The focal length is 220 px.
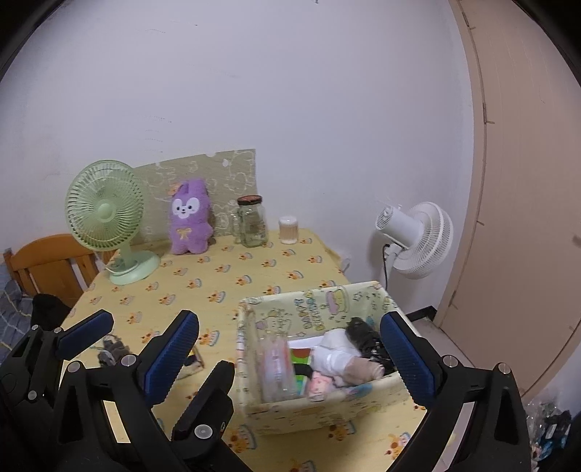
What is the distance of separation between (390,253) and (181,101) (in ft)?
2.822

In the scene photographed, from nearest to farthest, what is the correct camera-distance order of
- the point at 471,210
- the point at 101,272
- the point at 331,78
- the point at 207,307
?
the point at 207,307, the point at 101,272, the point at 331,78, the point at 471,210

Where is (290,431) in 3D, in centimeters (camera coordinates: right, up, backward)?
(0.2, -19.8, -18.6)

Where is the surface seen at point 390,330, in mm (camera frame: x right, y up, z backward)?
(50, -39, -97)

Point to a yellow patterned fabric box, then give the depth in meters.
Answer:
(319, 309), 0.300 meters

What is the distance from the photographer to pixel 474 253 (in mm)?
863

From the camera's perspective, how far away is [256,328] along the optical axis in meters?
0.295

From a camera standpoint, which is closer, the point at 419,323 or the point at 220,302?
the point at 220,302

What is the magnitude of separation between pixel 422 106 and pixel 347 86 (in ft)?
1.173

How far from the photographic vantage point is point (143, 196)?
441mm

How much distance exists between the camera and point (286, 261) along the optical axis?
1.871ft

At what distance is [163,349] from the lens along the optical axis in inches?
2.93

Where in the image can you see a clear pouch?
[277, 366]

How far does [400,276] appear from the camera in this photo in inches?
39.96

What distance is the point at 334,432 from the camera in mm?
194

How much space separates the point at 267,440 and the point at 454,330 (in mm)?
1360

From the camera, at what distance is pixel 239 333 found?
0.227m

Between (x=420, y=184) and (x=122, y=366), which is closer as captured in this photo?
(x=122, y=366)

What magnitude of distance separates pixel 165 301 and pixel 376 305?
41.5cm
